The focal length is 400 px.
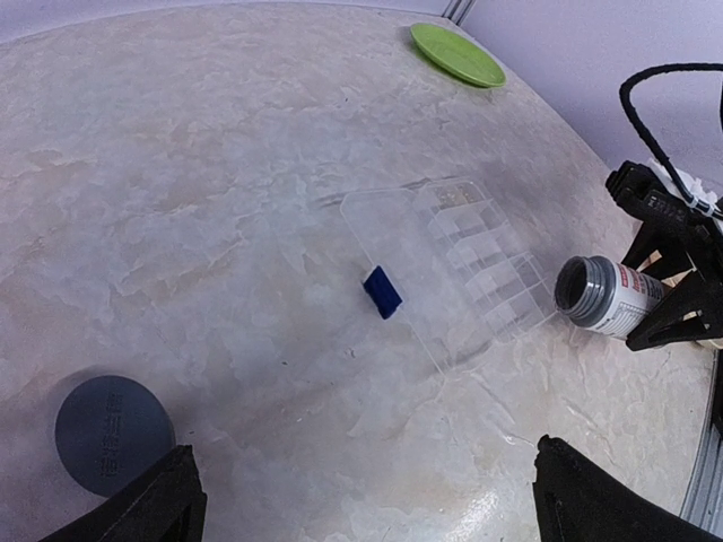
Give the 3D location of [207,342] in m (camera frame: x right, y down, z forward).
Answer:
(-0.075, 0.034, 0.182)

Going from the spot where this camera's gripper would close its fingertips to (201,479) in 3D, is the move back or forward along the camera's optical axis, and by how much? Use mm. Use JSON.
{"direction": "forward", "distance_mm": 53}

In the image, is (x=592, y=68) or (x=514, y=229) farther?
(x=592, y=68)

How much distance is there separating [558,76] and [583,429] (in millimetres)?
619

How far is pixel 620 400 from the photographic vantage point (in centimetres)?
27.0

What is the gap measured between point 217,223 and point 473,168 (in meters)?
0.239

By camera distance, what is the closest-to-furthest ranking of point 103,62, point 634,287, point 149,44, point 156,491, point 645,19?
1. point 156,491
2. point 634,287
3. point 103,62
4. point 149,44
5. point 645,19

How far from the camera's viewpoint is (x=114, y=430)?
0.127m

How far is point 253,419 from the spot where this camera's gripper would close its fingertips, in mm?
95

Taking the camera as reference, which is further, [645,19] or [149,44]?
[645,19]

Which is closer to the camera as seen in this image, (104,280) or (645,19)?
(104,280)

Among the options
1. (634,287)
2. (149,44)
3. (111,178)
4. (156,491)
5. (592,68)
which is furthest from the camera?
(592,68)

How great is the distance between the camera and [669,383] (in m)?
0.312

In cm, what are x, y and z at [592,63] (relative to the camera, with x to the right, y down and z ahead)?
(39.5, -35.7, 54.3)

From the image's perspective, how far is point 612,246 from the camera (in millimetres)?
394

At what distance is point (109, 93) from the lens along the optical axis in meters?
0.240

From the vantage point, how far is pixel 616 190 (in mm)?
201

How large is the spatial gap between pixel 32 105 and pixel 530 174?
46.8cm

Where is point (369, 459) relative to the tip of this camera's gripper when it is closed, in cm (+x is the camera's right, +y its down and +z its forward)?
(0.2, 4.1, 8.7)

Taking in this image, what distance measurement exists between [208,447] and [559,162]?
0.483 m

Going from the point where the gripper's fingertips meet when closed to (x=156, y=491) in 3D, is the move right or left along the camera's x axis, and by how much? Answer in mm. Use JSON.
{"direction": "left", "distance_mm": 47}

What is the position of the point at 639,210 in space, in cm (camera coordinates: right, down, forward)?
(16.6, -3.7, 19.8)

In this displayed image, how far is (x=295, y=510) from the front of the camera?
155mm

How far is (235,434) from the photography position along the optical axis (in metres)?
0.165

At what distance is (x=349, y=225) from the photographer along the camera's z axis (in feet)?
0.842

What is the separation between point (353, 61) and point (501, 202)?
21.4 centimetres
